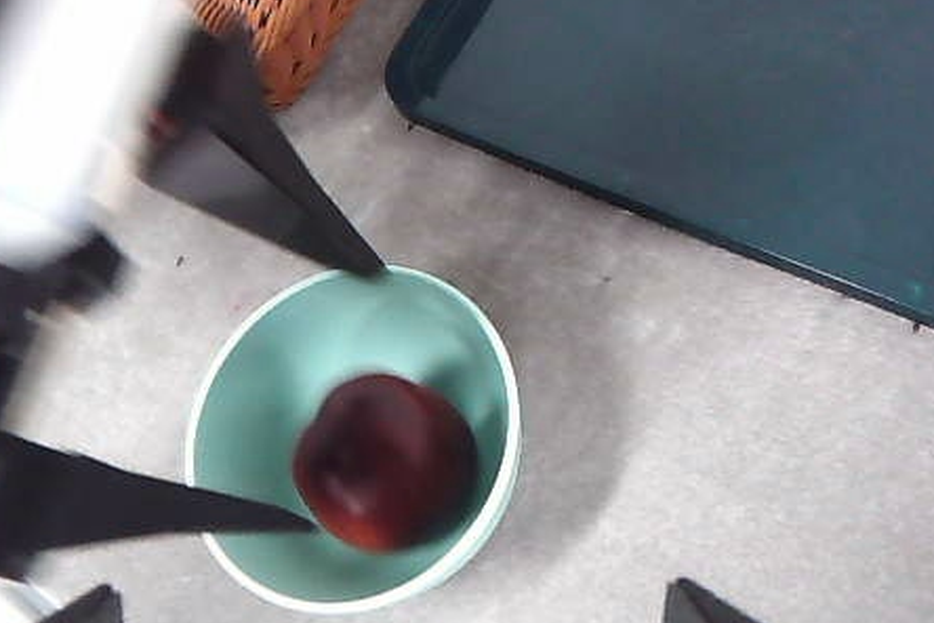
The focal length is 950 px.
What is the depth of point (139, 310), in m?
0.438
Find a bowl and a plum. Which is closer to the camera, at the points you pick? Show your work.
Bowl: at (257, 363), depth ≈ 35.0 cm
Plum: at (386, 461), depth ≈ 29.8 cm
Comparison: 29.8 < 35.0
Closer to the camera: plum
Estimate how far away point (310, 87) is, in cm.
44.6
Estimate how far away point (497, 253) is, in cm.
37.9
